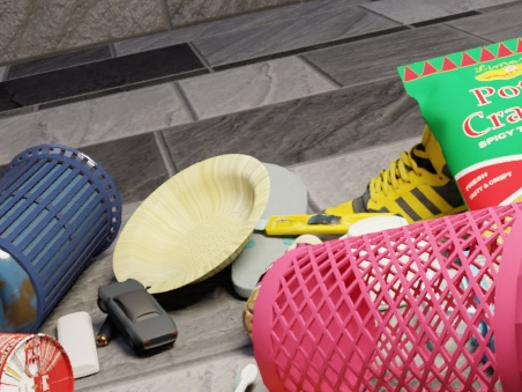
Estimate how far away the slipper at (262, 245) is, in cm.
113.0
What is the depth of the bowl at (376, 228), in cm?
98.9
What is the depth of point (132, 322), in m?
0.960
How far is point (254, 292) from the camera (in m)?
0.931
